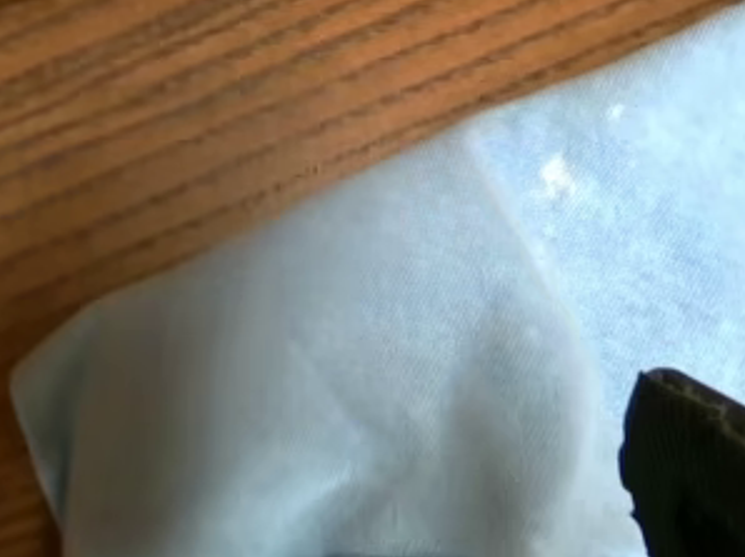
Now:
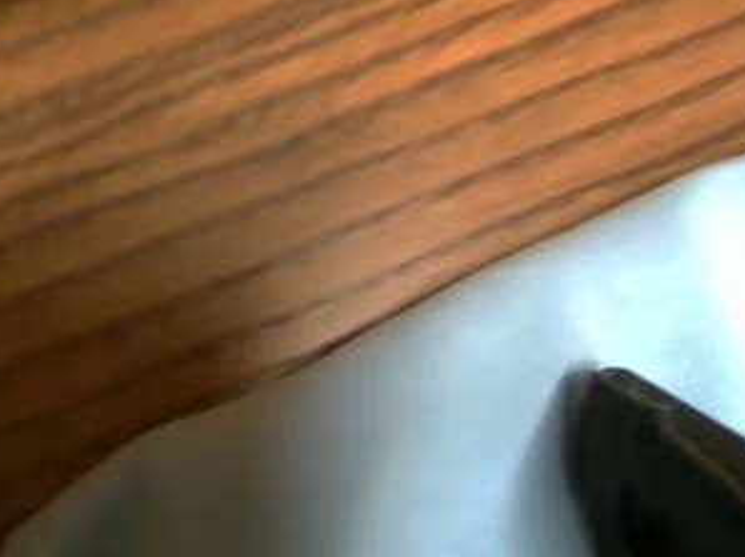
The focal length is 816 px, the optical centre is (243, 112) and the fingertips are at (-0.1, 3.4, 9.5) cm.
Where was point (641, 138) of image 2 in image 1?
[450, 91]
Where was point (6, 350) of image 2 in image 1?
[10, 248]
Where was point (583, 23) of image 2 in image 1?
[417, 7]
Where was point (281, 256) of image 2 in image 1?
[194, 180]
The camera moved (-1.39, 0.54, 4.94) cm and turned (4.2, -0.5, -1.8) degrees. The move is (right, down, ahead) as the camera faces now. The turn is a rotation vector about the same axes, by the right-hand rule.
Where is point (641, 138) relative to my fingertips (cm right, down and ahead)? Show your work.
Same point in image 1: (450, 91)
Lens distortion: small
Without the rotation = (450, 91) rotated by (-4.2, 0.5, 1.8) degrees = (457, 158)
Parallax in x = 457 − 641 = -184 px
Pixels from centre = 457 − 243 = 214 px
Depth = (focal length × move right − pixels from centre × move ahead) ÷ parallax = (816 × (-1.39) − 214 × 4.94) ÷ (-184) = (-1134.24 − 1057.16) ÷ (-184) = -2191.4 ÷ (-184) = 11.9 cm
Right of the camera = (x − centre x) × depth ÷ focal length = (641 − 243) × 11.9 ÷ 816 = 5.8 cm
Down from the camera = (y − centre y) × depth ÷ focal length = (138 − 112) × 11.9 ÷ 816 = 0.4 cm
Offset = (right, down, depth) − fingertips = (5.8, 0.4, 11.9) − (-0.1, 3.4, 9.5) = (5.9, -3.0, 2.4) cm
Would closing now pinch that exact spot? no
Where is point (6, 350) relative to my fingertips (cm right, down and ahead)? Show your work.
Same point in image 1: (10, 248)
Lens distortion: small
Without the rotation = (10, 248) rotated by (-4.2, 0.5, 1.8) degrees = (9, 302)
Parallax in y = 302 − 350 = -48 px
Pixels from centre = 302 − 112 = 190 px
Depth = (focal length × move down − pixels from centre × move ahead) ÷ parallax = (816 × 0.54 − 190 × 4.94) ÷ (-48) = (440.64 − 938.6) ÷ (-48) = -497.96 ÷ (-48) = 10.4 cm
Right of the camera = (x − centre x) × depth ÷ focal length = (6 − 243) × 10.4 ÷ 816 = -3.0 cm
Down from the camera = (y − centre y) × depth ÷ focal length = (350 − 112) × 10.4 ÷ 816 = 3.0 cm
Offset = (right, down, depth) − fingertips = (-3.0, 3.0, 10.4) − (-0.1, 3.4, 9.5) = (-2.9, -0.4, 0.9) cm
Would closing now pinch that exact spot? maybe
